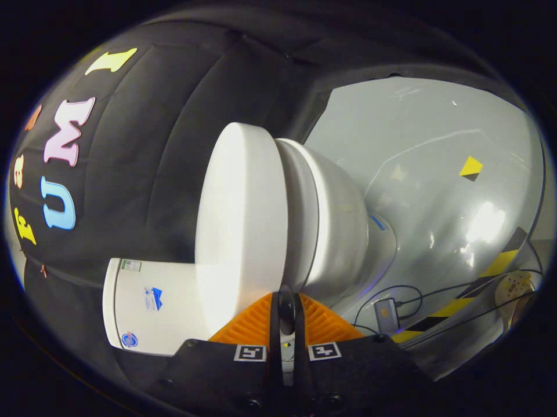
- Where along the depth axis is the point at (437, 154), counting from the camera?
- around 324 mm
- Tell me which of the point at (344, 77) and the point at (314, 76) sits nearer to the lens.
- the point at (344, 77)
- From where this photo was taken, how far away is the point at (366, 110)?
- around 545 mm
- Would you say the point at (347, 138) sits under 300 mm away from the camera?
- nope
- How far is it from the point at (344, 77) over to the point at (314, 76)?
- around 191 mm
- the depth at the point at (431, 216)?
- around 334 mm
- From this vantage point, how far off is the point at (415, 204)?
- around 380 mm
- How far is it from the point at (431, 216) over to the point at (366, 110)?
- around 490 mm
